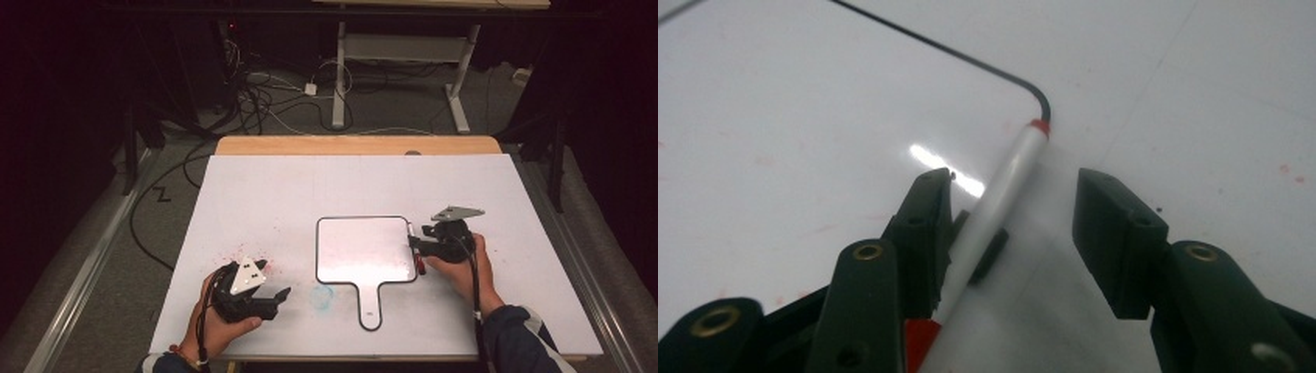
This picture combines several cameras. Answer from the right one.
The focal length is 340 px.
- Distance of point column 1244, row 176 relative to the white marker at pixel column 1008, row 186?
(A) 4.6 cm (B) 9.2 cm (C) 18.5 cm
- B
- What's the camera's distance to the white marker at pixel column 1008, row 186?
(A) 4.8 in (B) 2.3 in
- A
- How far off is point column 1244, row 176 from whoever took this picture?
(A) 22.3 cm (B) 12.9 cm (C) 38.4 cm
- B
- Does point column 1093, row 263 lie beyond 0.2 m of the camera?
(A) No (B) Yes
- A
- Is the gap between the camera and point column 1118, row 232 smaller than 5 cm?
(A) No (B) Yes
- A
